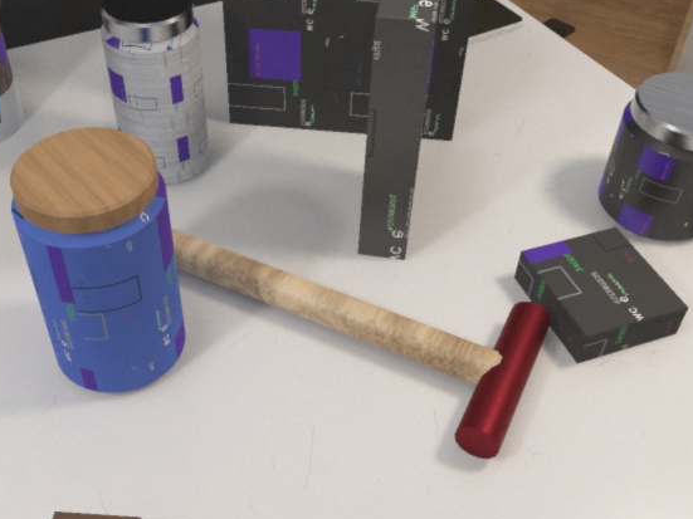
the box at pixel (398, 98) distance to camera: 52.0 cm
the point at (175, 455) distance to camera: 49.1 cm
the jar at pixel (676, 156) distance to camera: 58.6 cm
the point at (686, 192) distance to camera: 60.3 cm
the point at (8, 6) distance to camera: 89.0 cm
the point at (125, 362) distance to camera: 49.6 cm
